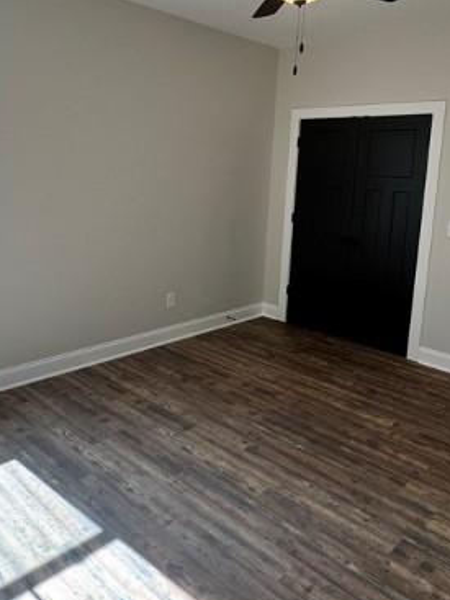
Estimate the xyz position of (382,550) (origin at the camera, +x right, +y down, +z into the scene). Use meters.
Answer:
(0.64, 1.02, 2.41)

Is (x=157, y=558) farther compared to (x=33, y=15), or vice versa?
(x=33, y=15)

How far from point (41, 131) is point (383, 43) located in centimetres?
297

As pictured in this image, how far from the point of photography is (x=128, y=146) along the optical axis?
378cm

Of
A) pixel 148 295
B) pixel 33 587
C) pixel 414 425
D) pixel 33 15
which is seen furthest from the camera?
pixel 148 295

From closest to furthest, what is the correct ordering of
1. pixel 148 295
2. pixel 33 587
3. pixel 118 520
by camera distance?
pixel 33 587 → pixel 118 520 → pixel 148 295

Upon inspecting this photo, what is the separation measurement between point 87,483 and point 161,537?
0.51m

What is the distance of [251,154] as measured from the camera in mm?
4907

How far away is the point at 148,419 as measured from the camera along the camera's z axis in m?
3.26

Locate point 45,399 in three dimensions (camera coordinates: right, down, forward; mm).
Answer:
(-1194, 626, 3374)

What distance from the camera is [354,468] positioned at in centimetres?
300

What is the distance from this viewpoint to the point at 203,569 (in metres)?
2.18

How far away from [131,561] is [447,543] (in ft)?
4.47

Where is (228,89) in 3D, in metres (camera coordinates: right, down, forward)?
(0.02, -1.94, 4.48)

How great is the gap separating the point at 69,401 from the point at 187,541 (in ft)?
4.65

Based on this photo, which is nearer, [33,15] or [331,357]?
[33,15]

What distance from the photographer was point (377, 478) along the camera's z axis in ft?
9.64

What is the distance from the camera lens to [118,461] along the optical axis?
2804 millimetres

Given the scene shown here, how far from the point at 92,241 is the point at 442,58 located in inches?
122

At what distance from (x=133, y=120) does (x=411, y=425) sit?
286 cm

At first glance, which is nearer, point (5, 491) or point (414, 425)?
point (5, 491)

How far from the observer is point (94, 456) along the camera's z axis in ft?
9.26

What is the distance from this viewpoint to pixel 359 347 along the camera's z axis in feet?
16.0
